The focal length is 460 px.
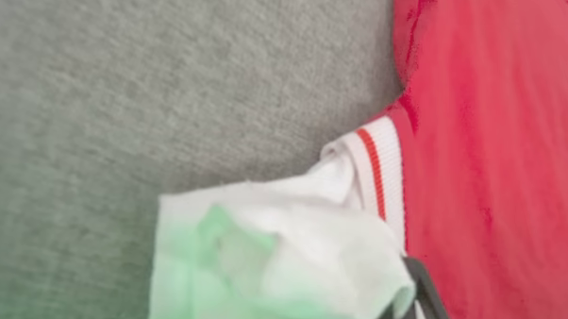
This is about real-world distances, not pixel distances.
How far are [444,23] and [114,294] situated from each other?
0.425ft

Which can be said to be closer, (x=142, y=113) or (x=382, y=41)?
(x=142, y=113)

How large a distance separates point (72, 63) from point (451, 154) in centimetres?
10.7

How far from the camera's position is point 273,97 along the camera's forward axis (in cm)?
12.3

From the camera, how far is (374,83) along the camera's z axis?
0.474 ft

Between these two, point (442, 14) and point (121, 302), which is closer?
point (121, 302)

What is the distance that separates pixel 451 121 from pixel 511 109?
4.8 centimetres

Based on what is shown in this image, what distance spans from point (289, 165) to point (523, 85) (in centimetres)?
13.3

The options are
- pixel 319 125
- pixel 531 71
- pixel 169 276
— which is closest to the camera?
pixel 169 276

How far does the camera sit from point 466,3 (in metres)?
0.171

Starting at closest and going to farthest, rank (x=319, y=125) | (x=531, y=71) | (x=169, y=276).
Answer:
(x=169, y=276) → (x=319, y=125) → (x=531, y=71)

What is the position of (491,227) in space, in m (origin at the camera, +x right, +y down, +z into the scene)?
(0.074, 0.025, 0.158)

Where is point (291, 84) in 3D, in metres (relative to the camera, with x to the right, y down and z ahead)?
(0.002, -0.019, 0.127)

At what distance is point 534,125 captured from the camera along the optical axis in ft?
0.648

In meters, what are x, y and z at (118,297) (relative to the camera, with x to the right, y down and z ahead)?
(-0.031, 0.027, 0.096)

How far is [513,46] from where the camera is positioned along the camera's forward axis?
0.643 feet

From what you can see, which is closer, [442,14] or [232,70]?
[232,70]

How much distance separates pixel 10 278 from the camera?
8.9 centimetres

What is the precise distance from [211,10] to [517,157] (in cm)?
13.0

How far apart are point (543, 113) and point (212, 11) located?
166 millimetres

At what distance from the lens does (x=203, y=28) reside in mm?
116

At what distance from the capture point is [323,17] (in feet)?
0.451

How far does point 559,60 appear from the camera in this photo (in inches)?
9.51
